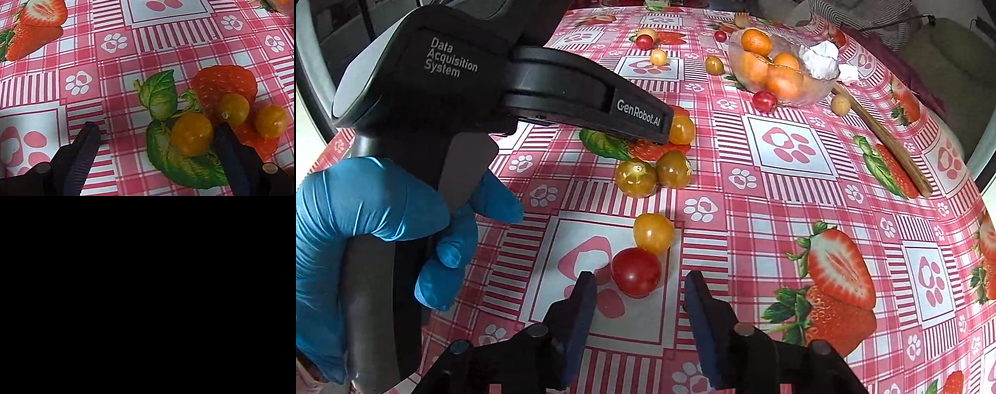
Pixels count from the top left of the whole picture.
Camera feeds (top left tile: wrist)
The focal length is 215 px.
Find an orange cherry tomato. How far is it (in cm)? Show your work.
Pixel: (192, 133)
Edge pixels: (178, 151), (207, 117)
Size in pixels = sqrt((207 - 178)**2 + (151 - 117)**2) = 45 px
Real size ~ 2.3 cm
Distance from the camera = focal length * real size / size in pixels = 215 * 2.3 / 45 = 11.0 cm
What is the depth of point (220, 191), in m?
0.104
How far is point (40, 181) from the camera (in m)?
0.064
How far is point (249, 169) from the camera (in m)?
0.073
